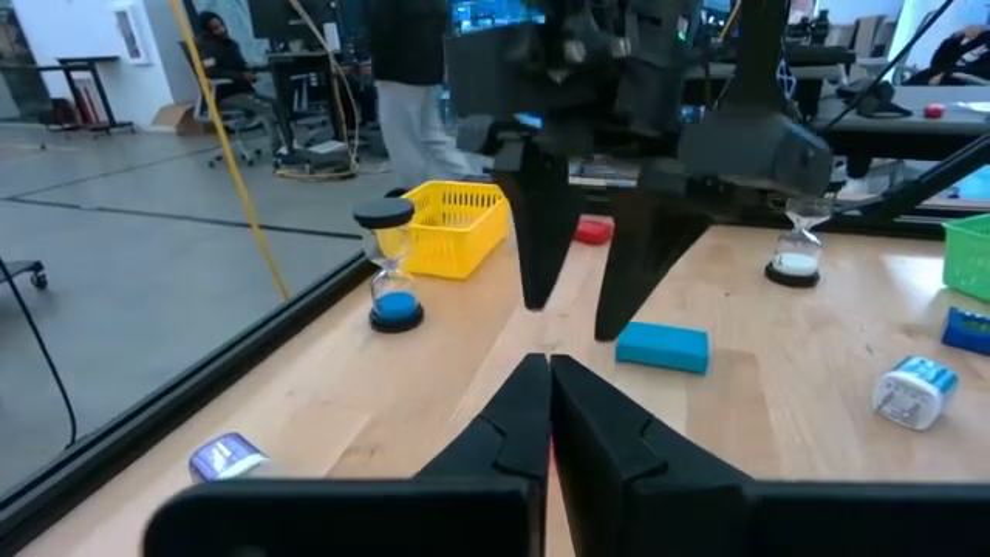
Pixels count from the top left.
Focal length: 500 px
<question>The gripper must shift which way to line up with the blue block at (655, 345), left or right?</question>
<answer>Should be right.</answer>
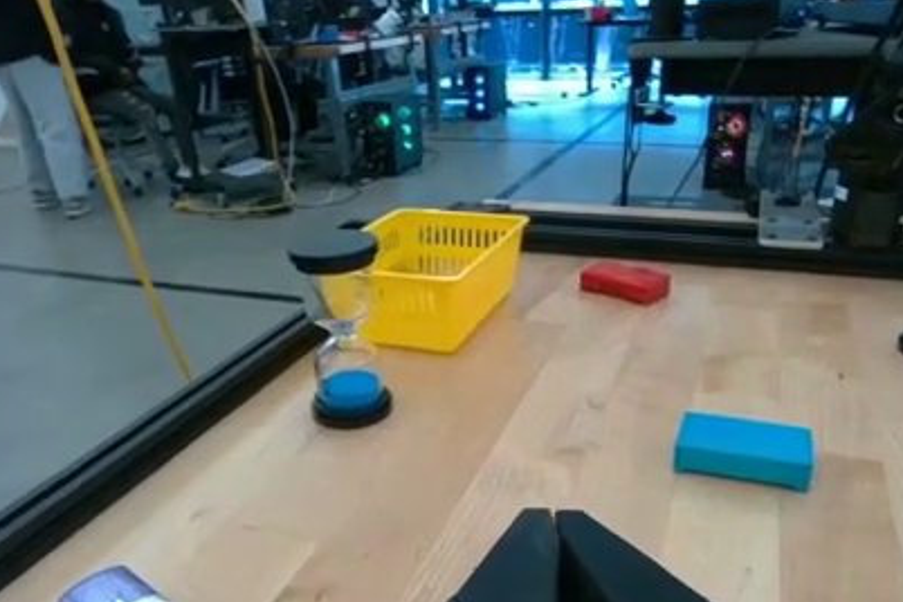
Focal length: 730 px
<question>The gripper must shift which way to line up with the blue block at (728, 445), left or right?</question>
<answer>Should be right.</answer>
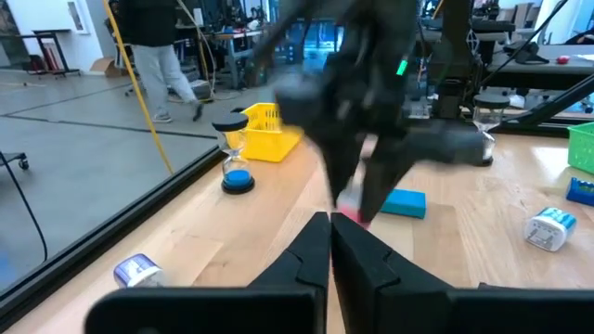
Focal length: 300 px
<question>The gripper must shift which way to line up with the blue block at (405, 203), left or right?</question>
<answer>Should be right.</answer>
